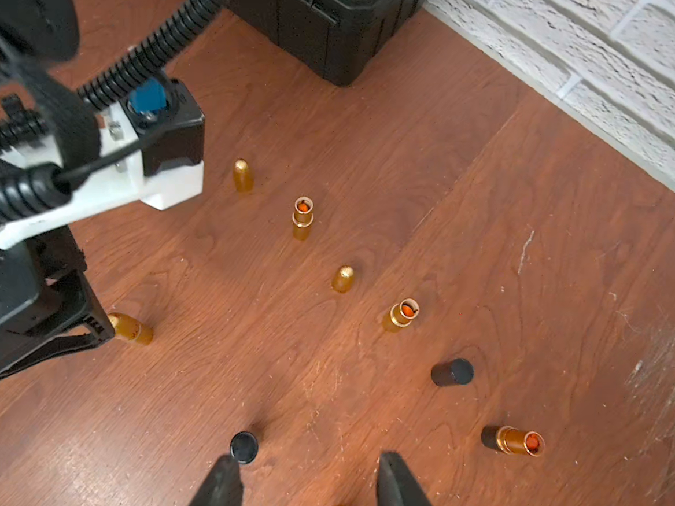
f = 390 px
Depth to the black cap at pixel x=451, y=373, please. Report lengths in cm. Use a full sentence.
Measured from the camera, the black cap at pixel x=451, y=373 is 32.8 cm away.
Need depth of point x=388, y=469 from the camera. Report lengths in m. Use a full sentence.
Looking through the camera, point x=388, y=469 is about 0.092 m away.
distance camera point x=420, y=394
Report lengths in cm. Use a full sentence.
From where the picture was taken, point x=420, y=394 is about 36.4 cm away.
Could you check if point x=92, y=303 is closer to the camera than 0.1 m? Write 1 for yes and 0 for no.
0
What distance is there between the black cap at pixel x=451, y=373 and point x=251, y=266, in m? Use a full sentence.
The direct distance between the black cap at pixel x=451, y=373 and point x=251, y=266 works out to 0.205 m.
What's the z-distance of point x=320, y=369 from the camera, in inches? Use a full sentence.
In this image, the depth of point x=320, y=369 is roughly 14.2 in.
